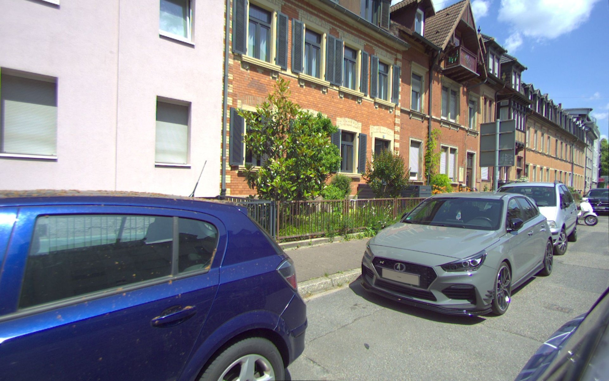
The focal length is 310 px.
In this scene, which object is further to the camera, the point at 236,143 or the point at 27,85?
the point at 236,143

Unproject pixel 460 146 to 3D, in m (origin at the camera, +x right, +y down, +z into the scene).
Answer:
(9.47, -2.30, 18.61)

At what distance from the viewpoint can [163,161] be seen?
8.18 meters

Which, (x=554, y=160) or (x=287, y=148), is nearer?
(x=287, y=148)

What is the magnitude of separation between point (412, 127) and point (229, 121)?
32.7ft

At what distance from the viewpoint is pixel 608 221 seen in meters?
14.3

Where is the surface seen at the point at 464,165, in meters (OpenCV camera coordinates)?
(9.81, -1.23, 18.85)

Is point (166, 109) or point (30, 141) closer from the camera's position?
point (30, 141)

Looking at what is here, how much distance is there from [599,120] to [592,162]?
29.4 feet

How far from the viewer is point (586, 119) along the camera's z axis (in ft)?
167

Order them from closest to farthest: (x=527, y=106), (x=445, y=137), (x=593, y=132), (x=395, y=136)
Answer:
(x=395, y=136)
(x=445, y=137)
(x=527, y=106)
(x=593, y=132)

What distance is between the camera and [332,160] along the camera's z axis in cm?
902

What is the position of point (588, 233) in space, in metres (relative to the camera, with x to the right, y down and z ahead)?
(9.78, 1.53, 10.70)

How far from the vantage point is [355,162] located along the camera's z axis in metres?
12.9

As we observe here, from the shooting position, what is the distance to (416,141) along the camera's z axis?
15.9 metres

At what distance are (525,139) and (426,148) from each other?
12.8 m

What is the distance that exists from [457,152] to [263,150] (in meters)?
14.8

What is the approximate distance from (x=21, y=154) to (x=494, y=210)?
902 cm

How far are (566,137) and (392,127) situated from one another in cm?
3424

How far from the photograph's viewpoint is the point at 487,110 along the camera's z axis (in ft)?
71.1

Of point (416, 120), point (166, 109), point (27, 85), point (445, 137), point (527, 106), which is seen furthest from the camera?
point (527, 106)

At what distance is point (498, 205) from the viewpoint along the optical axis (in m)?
5.03

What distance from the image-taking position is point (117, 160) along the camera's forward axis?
7.31 metres
